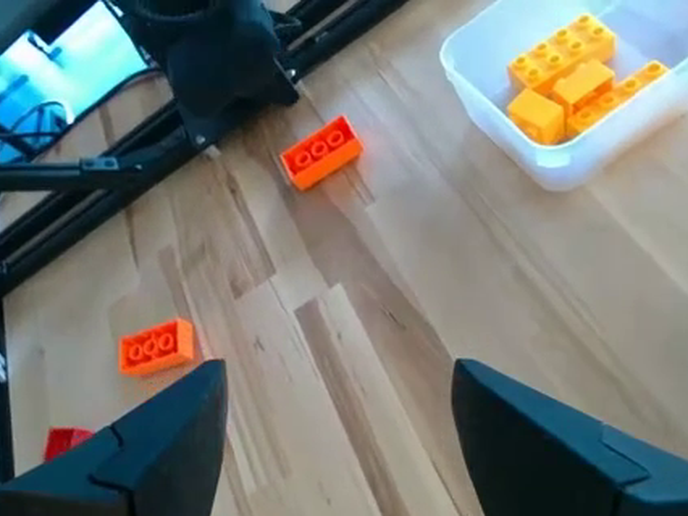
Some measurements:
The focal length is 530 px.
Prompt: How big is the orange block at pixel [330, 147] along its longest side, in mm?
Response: approximately 66 millimeters

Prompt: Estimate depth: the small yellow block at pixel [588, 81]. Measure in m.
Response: approximately 0.345 meters

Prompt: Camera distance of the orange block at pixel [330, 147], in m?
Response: approximately 0.449 meters

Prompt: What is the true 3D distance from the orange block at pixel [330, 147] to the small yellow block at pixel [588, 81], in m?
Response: approximately 0.195 meters

